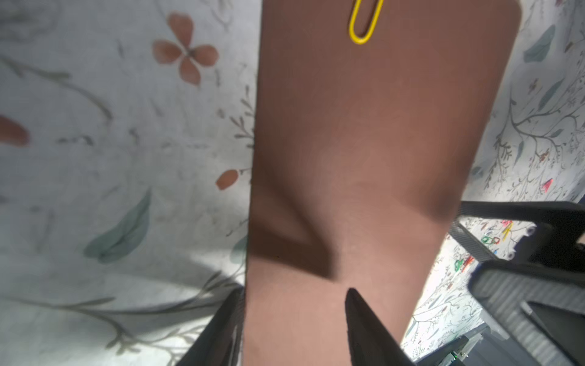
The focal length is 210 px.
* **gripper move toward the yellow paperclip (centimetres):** 2.3 to the right, then 9.7 up, then 2.4 forward
